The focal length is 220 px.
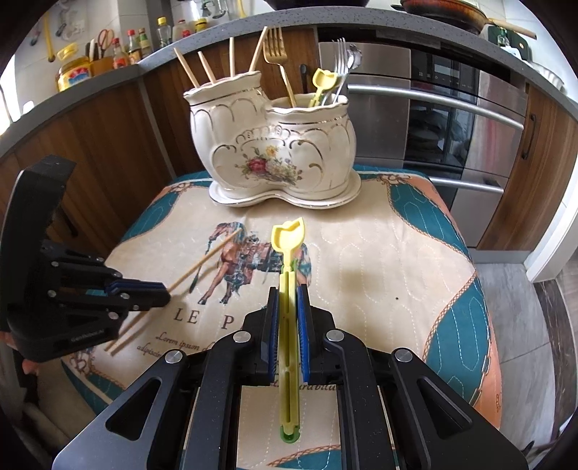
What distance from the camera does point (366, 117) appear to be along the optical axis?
1.405 ft

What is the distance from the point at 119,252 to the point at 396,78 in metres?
0.596

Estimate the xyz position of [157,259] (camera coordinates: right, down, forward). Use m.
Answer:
(-0.152, 0.024, 0.223)

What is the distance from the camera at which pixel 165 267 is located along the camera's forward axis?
0.698ft

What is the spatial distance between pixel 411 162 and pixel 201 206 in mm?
501

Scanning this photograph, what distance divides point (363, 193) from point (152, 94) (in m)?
0.603

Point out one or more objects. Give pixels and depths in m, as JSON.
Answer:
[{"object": "white floral double-pot holder", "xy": [279, 156], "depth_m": 0.195}, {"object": "yellow plastic utensil", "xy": [287, 241], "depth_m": 0.148}, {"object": "oven", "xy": [444, 109], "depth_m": 0.357}, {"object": "chopstick", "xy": [213, 252], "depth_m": 0.220}, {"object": "quilted cloth", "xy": [379, 253], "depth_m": 0.191}]

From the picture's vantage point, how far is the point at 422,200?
23.4 centimetres

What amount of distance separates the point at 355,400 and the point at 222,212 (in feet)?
0.831

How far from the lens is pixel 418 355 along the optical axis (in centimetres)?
11.9

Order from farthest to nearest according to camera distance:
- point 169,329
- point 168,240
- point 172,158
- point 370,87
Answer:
point 172,158 > point 370,87 > point 168,240 > point 169,329

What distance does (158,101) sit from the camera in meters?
0.446

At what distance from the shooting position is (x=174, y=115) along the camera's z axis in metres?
0.478

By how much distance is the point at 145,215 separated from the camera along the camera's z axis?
0.283m

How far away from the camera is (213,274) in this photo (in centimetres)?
20.0

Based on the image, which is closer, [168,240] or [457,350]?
[457,350]

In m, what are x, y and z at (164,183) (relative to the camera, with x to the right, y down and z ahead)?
(-0.380, -0.168, 0.585)

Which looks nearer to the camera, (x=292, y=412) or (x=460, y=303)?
(x=292, y=412)
